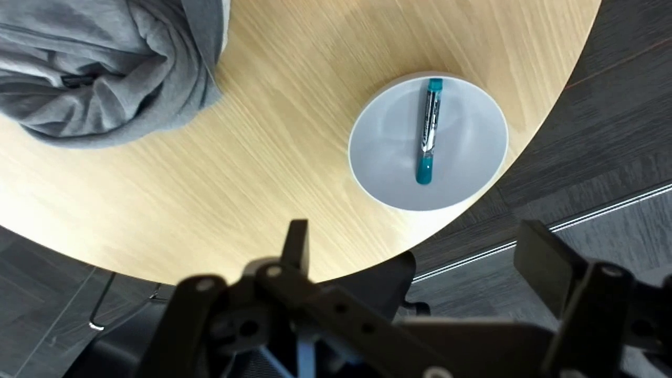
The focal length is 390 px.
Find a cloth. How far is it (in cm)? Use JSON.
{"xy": [108, 61], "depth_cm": 37.2}
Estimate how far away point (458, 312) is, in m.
1.812
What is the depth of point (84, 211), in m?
0.577
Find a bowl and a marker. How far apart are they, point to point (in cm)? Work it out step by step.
Bowl: at (472, 132), depth ≈ 45.3 cm
Marker: at (426, 158), depth ≈ 46.8 cm
Gap in the image plane ≈ 6.0 cm
Depth gap = 46.8 − 45.3 = 1.5 cm
Straight-line distance = √(gap in the image plane² + depth gap²) = √(6.0² + 1.5²) = 6.2 cm
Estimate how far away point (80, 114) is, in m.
0.416
